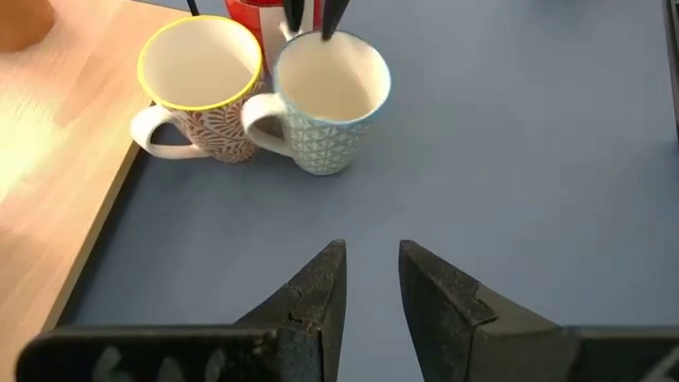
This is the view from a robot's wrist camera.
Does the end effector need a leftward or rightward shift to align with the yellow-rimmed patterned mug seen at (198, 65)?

Left!

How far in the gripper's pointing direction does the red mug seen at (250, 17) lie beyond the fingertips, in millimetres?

Close to 218 millimetres.

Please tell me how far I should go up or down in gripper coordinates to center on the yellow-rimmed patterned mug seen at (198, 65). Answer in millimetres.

The gripper should go 59 millimetres up.

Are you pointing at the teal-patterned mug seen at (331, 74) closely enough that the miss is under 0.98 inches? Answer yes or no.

no

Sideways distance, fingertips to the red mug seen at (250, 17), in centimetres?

Around 8.6 centimetres to the left.

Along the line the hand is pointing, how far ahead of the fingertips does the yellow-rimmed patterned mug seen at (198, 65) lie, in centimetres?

19.2 centimetres forward.

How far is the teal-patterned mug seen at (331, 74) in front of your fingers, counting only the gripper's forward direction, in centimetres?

Something like 18.6 centimetres.

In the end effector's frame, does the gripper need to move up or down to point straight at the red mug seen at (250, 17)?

To aim directly at the red mug seen at (250, 17), the end effector must shift, in its own frame, up.

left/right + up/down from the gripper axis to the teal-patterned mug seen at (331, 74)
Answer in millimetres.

You'd move 19 millimetres to the left and 52 millimetres up.

